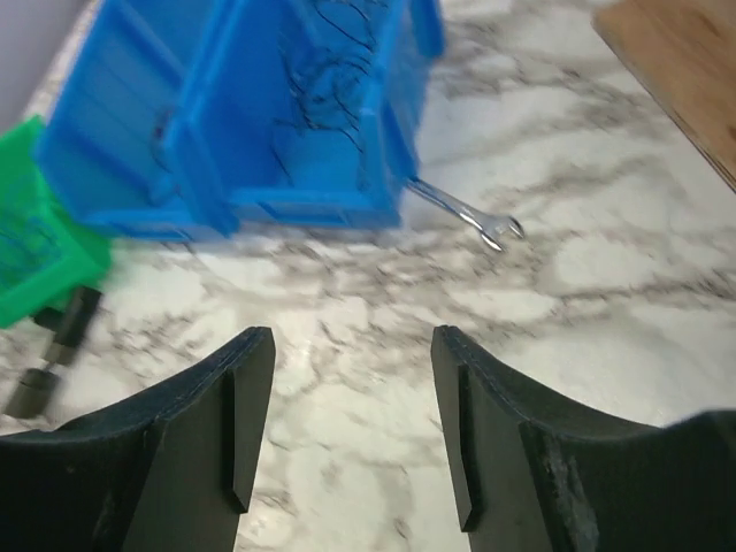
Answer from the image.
camera proximity the spot at (660,313) vs the spot at (277,159): spot at (660,313)
camera-to-spot at (427,68) distance (inches): 16.6
camera depth of the spot at (442,52) (inches): 16.8
the spot at (464,389) z distance from camera (inches): 4.1
distance from camera to the spot at (145,242) (inches): 18.0
the spot at (344,437) depth value (inches): 13.1
